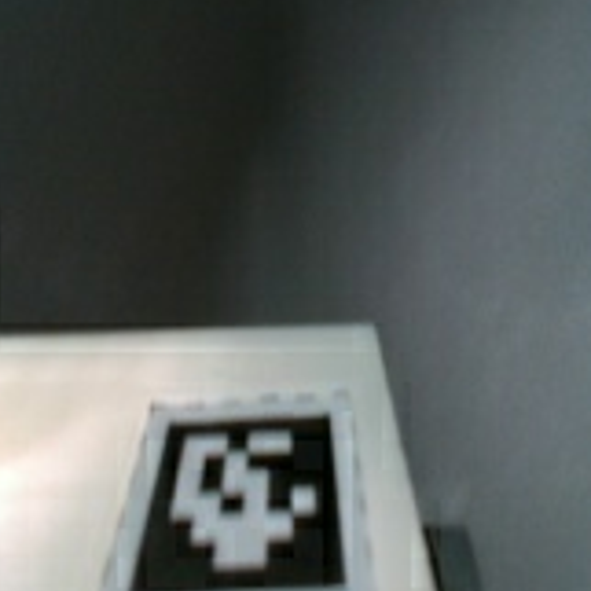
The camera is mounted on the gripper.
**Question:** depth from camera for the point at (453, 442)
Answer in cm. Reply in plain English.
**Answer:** Roughly 14.0 centimetres.

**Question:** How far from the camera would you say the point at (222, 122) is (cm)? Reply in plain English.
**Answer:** It's roughly 12.3 centimetres from the lens.

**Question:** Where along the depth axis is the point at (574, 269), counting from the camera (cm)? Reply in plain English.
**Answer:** Looks like 13.2 centimetres.

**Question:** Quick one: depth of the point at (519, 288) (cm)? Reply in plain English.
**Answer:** The camera is 13.3 centimetres from the point at (519, 288).

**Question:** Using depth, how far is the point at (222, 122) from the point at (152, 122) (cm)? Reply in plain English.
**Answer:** 1.5 centimetres

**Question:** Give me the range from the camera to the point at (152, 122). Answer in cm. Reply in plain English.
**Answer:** The depth is 12.2 centimetres.

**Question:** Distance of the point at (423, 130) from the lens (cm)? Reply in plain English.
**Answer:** Its depth is about 12.4 centimetres.

